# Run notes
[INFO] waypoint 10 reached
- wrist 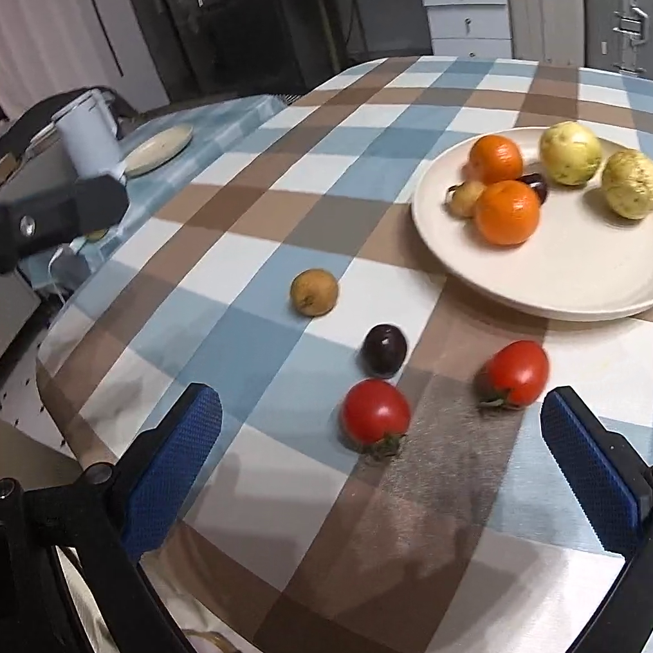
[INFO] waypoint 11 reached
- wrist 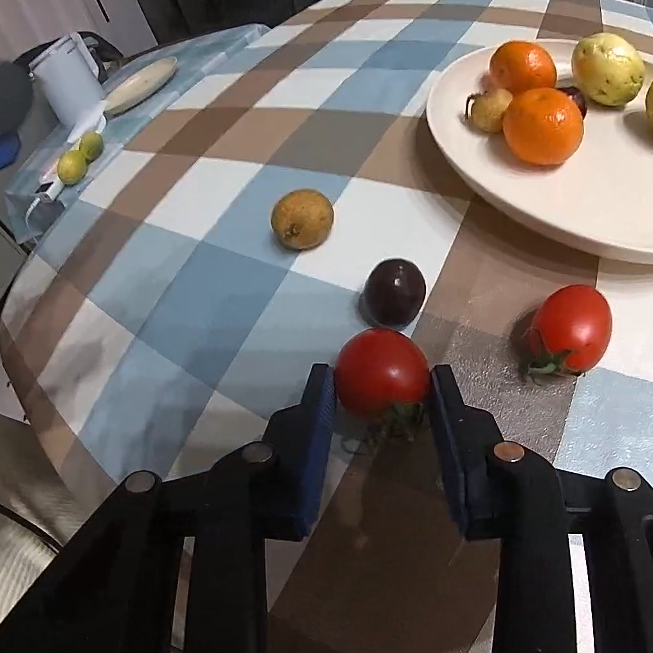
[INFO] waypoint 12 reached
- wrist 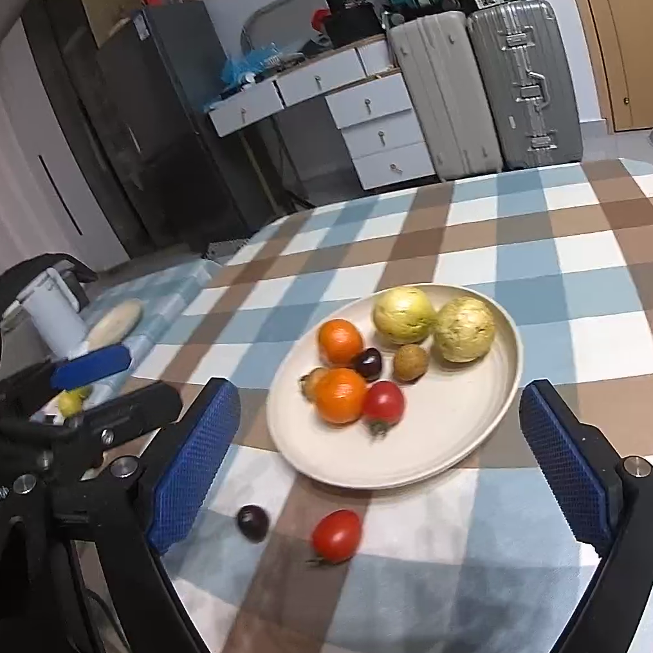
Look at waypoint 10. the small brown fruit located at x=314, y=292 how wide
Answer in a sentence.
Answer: For the small brown fruit located at x=314, y=292, the width is 2.9 centimetres.
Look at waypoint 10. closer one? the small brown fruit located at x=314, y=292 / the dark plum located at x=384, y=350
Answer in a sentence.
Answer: Between the small brown fruit located at x=314, y=292 and the dark plum located at x=384, y=350, the one closer to the camera is the dark plum.
